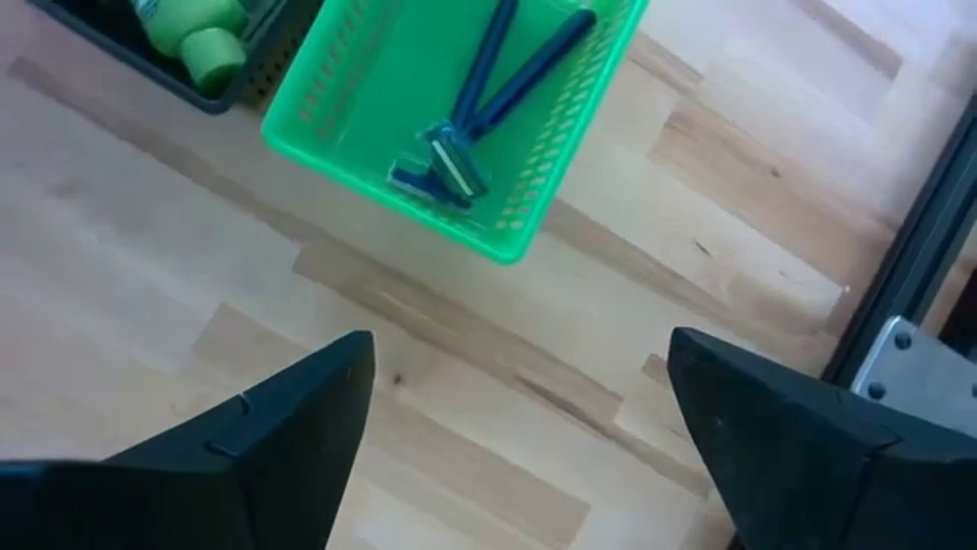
In terms of the image's left and right, which way does the green bottle at pixel (x=194, y=28) go to reach the green basket at pixel (x=374, y=78)? Answer: right
Looking at the picture, are the fingertips to the right or to the left of the black basket at pixel (x=272, y=51)? Answer: right
